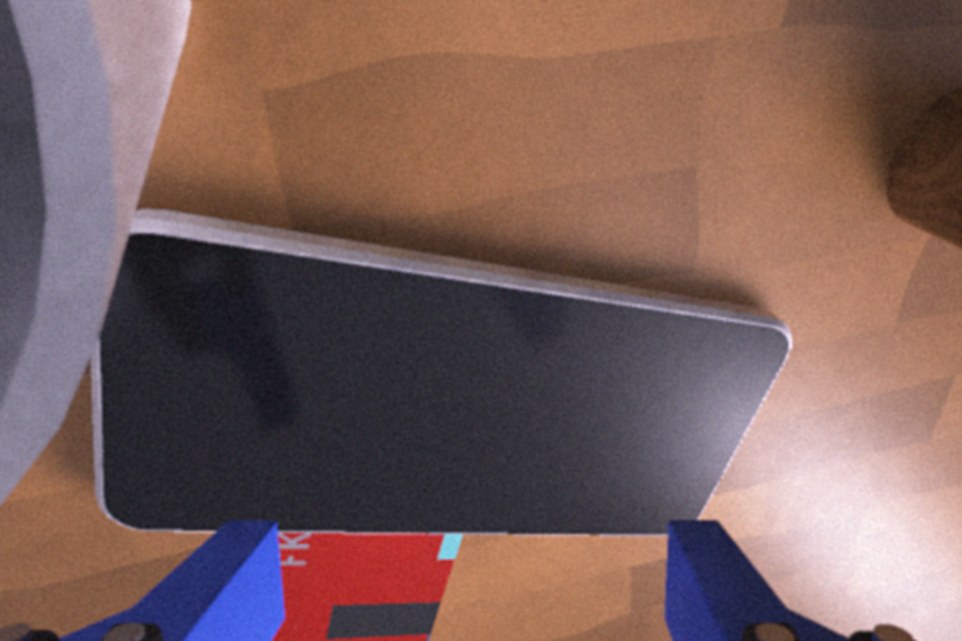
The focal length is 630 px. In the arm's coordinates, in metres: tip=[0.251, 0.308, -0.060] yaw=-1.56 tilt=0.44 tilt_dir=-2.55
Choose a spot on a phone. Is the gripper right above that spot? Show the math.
Phone: pixel (408, 390)
Where the gripper would land: (444, 445)
Error right in the image ≈ -0.007 m
Error up in the image ≈ 0.017 m
Image right, in the arm's axes = (cos(yaw), sin(yaw)) = (cos(-1.56), sin(-1.56)) = (0.011, -1.000)
Image up, in the arm's axes = (-sin(yaw), cos(yaw)) = (1.000, 0.011)
Move = error right × image right + error up × image up = -0.007 × (0.011, -1.000) + 0.017 × (1.000, 0.011) = (0.017, 0.007) m
Goal = tip + move = (0.251, 0.308) + (0.017, 0.007) = (0.268, 0.315) m
Length of the move = √(0.017² + 0.007²) = 0.018 m
Lined up (within 0.02 m)? 0.018 < 0.02, so yes
